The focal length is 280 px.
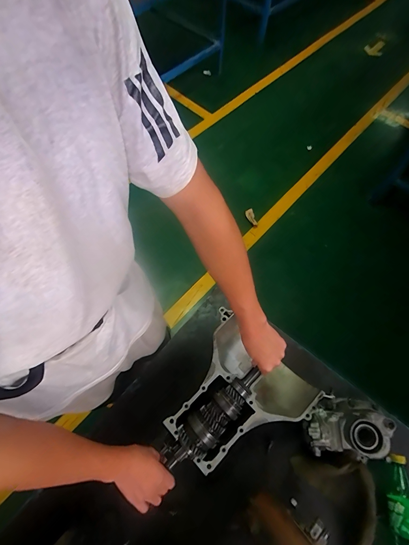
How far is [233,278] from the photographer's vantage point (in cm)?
48.7

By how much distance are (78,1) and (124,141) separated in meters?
0.114

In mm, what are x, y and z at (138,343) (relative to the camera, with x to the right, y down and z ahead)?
(-152, 163, 643)

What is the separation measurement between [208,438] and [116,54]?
2.038 ft

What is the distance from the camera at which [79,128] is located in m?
0.267

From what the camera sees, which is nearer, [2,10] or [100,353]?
[2,10]

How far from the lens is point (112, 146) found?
30.1 centimetres

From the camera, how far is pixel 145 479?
532mm

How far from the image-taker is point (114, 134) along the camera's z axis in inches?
11.47

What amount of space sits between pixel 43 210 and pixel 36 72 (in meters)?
0.106

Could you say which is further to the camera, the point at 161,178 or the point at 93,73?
the point at 161,178

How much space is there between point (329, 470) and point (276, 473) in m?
0.115

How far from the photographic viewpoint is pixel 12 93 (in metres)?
0.208

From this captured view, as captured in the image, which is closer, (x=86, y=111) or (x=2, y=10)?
(x=2, y=10)

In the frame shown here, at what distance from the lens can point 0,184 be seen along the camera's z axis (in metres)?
0.229

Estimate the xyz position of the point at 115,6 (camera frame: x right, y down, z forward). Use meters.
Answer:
(-0.072, -0.215, 0.226)

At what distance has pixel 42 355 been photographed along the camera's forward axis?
36.1cm

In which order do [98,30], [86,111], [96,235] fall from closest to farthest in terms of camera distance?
[98,30] < [86,111] < [96,235]

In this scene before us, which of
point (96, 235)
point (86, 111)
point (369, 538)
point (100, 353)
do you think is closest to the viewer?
point (86, 111)

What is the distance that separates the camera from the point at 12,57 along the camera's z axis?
20.0cm

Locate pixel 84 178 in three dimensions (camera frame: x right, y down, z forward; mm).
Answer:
(-126, -99, 294)

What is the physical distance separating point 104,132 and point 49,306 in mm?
203

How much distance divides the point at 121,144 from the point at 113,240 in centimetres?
12.4
